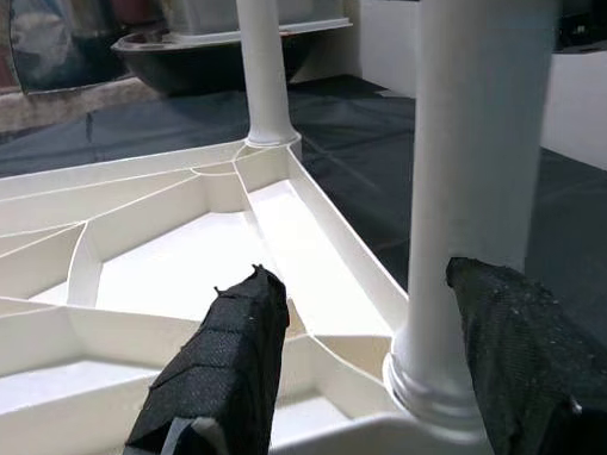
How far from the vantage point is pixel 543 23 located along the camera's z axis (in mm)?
117

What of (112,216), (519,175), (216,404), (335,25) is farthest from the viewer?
(335,25)

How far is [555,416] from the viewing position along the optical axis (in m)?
0.06

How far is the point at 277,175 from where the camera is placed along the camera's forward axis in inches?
17.12

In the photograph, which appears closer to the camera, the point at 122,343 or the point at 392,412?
the point at 392,412

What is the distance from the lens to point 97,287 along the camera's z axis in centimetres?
28.2

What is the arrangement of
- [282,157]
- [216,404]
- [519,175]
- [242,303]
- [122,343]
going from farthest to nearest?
[282,157] → [122,343] → [519,175] → [242,303] → [216,404]

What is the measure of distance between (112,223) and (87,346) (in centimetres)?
12.0

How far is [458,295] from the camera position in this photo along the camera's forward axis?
3.90 inches

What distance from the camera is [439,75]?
12.8 centimetres

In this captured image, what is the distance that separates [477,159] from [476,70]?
23mm

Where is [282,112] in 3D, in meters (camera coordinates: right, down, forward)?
(-0.020, -0.108, 0.464)

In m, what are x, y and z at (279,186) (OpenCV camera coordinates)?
(-0.020, -0.035, 0.424)

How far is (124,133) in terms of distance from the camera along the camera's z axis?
2.155 ft

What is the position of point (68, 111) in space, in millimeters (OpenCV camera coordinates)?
(-456, -227, 985)

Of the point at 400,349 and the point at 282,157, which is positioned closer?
the point at 400,349

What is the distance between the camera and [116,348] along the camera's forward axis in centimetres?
20.8

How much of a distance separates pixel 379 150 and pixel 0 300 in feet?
1.22

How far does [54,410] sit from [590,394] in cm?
15.8

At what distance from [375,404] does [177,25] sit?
2.595 feet

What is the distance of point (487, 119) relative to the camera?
125 mm

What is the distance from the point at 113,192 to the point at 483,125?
29.8 centimetres

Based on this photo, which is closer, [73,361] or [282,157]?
[73,361]
